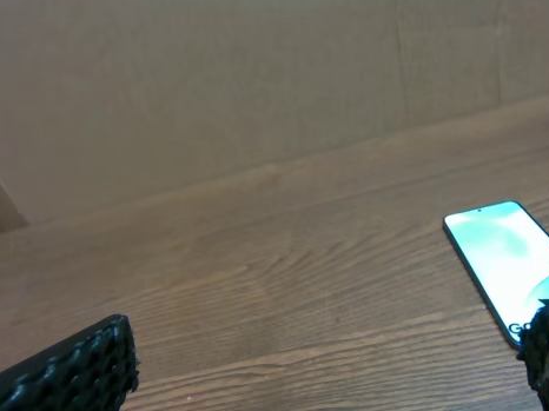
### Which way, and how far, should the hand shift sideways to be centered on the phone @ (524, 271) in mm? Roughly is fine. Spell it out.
right: one hundred sixty millimetres

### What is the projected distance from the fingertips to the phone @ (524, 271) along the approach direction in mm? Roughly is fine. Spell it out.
one hundred seventy-two millimetres

